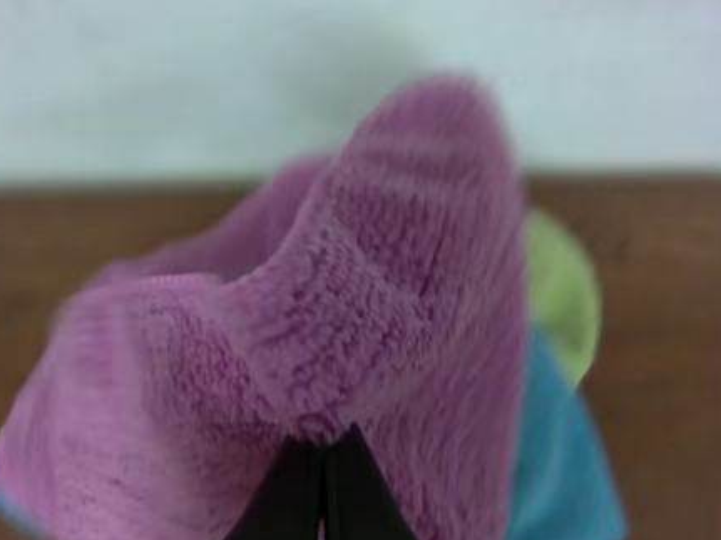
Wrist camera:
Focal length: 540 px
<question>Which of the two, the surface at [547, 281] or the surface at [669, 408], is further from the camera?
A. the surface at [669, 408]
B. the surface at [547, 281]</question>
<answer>A</answer>
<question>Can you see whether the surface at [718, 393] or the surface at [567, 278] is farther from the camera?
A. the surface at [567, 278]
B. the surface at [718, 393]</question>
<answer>B</answer>
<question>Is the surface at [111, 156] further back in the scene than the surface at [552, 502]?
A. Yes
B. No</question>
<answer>A</answer>
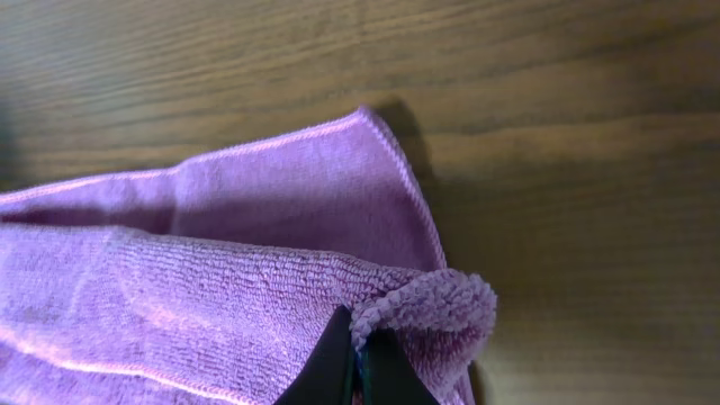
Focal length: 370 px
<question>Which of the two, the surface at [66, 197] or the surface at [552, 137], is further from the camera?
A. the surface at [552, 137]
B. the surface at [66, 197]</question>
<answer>B</answer>
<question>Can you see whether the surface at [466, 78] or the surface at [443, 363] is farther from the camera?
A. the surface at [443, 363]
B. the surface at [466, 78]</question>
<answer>B</answer>
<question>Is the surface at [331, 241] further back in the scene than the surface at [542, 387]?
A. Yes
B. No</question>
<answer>A</answer>
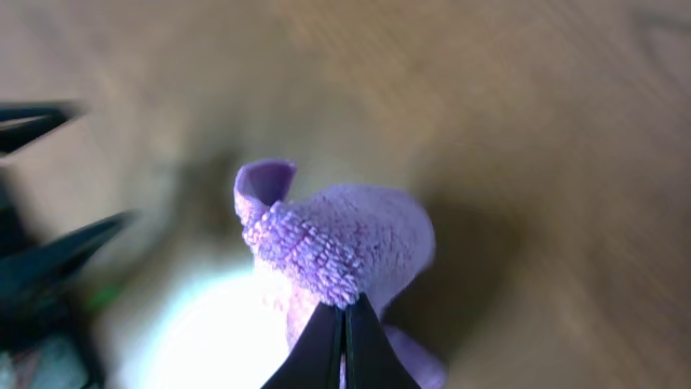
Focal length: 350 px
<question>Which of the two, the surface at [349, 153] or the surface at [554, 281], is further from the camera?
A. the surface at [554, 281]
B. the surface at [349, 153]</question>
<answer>B</answer>
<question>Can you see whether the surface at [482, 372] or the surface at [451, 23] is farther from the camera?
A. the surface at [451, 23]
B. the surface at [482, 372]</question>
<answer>A</answer>
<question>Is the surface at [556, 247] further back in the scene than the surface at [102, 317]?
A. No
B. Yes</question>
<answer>A</answer>
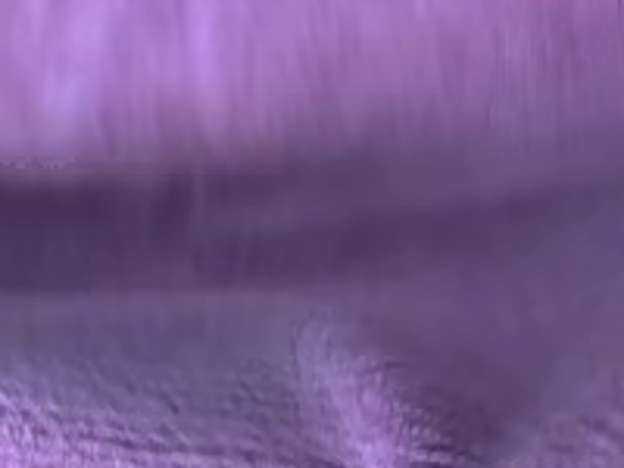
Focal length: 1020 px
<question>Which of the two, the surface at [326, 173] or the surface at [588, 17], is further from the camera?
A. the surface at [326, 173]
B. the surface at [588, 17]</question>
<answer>A</answer>
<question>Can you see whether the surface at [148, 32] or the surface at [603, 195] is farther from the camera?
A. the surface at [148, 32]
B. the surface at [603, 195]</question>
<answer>A</answer>
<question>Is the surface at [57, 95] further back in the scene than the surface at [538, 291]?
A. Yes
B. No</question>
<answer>A</answer>
